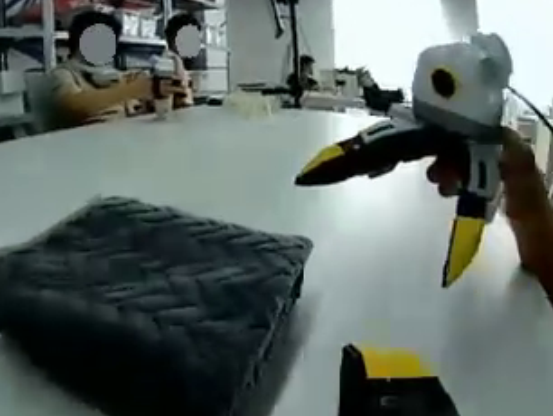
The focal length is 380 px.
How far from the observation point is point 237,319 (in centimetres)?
19.2

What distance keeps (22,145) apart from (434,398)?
107.7 cm

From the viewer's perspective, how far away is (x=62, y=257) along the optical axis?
217 millimetres

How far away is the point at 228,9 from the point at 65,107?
4.526 metres

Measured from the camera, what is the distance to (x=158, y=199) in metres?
0.517

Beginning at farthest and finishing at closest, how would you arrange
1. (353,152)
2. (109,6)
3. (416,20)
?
1. (416,20)
2. (109,6)
3. (353,152)

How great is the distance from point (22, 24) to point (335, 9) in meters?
4.050

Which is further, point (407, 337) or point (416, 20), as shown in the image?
point (416, 20)

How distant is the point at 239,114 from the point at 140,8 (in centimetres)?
285.5

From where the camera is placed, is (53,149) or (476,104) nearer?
(476,104)

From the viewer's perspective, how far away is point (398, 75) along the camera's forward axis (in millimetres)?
4791

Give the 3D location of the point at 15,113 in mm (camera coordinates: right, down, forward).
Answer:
(-1629, -603, 1956)

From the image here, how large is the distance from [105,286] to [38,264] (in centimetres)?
4.9

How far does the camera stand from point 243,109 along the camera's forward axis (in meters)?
1.536

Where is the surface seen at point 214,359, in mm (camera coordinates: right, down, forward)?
(-25, 71, 168)

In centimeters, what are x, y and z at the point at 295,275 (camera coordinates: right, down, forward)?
(1.4, 4.3, 24.7)

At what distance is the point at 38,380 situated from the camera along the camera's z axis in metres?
0.183

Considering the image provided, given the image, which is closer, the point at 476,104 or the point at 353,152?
the point at 476,104

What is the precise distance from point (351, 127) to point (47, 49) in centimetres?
199.9

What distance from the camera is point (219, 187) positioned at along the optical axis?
597mm

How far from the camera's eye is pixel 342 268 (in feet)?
1.216

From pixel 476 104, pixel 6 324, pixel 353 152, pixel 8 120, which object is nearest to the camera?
pixel 6 324

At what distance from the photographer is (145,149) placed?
0.843 m
